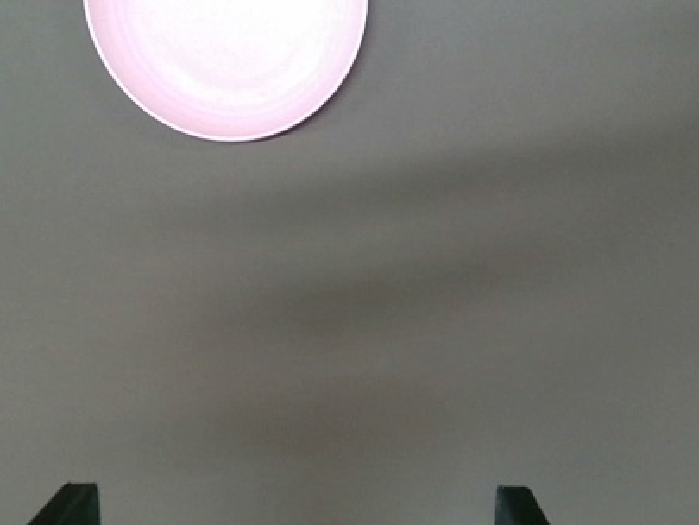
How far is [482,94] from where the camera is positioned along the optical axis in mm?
495

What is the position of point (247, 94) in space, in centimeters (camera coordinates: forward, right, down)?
(49.0, -7.5, -12.4)

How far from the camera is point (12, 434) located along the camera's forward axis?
0.595 m

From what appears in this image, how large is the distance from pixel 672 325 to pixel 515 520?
1.561 feet

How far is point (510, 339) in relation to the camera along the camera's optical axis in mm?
556

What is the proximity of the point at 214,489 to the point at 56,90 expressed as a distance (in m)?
0.367

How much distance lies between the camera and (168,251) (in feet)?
1.765

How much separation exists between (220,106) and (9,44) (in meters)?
0.165

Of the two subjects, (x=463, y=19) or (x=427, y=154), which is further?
(x=427, y=154)

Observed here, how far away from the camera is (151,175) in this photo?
51.9 centimetres

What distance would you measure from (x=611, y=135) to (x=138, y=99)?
13.85 inches

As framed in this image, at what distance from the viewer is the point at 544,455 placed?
1.933ft

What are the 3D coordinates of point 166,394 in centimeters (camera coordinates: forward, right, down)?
(57.9, -15.8, 11.4)

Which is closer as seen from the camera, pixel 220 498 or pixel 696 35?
pixel 696 35

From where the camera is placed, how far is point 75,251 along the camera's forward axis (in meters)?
0.540

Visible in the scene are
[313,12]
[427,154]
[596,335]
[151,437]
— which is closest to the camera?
[313,12]

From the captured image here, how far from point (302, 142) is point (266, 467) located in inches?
11.46

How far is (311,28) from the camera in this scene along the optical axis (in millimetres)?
475

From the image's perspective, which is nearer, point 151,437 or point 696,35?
point 696,35

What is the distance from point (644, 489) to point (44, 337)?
541 millimetres

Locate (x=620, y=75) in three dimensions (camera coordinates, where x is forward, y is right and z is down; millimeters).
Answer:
(489, 199, -138)

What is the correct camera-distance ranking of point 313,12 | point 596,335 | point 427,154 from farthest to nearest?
point 596,335 > point 427,154 > point 313,12

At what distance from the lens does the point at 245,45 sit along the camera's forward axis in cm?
48.1
